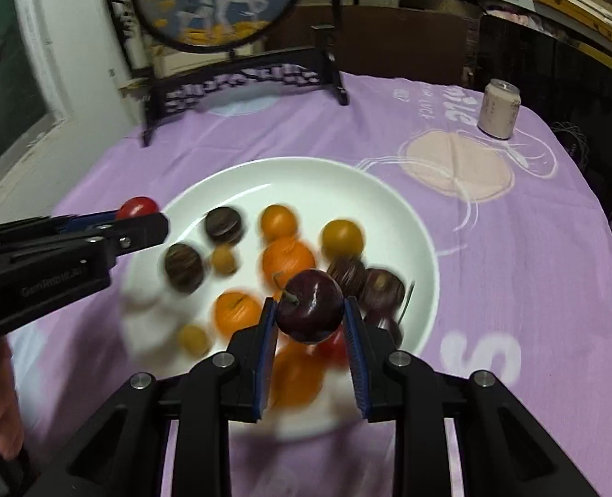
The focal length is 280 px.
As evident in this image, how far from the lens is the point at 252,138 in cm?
39.5

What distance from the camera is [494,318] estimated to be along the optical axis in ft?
0.629

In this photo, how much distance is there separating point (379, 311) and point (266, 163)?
7.50 inches

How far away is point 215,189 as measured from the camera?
0.919 ft

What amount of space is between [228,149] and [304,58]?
0.793 ft

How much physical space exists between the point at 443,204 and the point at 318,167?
13.9cm

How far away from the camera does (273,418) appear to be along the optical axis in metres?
0.152

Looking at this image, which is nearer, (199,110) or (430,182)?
(430,182)

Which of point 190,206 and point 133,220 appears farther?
point 190,206

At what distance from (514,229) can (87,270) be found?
341mm

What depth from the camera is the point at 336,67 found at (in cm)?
42.7

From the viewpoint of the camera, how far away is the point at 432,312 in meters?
0.172

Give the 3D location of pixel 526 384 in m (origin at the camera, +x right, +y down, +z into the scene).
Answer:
(0.169, 0.109, 0.150)

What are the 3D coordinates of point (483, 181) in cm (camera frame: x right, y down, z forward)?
(21.7, -8.0, 29.1)

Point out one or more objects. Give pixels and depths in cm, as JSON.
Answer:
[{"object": "white plate", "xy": [298, 178], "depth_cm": 28.6}, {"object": "dark purple cherry", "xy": [310, 312], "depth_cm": 10.9}, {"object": "pale can", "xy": [499, 109], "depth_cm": 32.3}]

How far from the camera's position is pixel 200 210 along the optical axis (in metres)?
0.274

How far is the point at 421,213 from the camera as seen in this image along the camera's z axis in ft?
0.891

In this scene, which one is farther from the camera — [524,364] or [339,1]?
[339,1]
